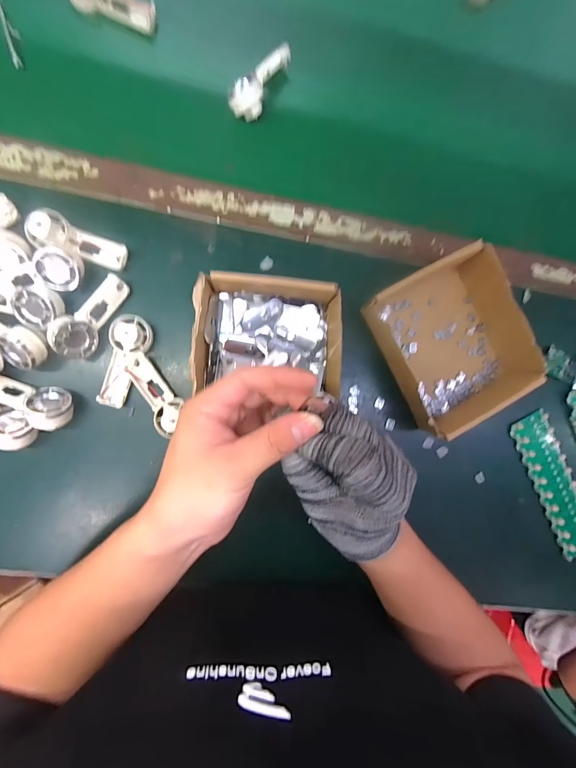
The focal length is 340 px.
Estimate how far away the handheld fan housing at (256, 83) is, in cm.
37.1
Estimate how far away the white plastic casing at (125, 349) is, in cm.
34.6
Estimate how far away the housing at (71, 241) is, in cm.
35.0
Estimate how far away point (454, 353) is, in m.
0.355
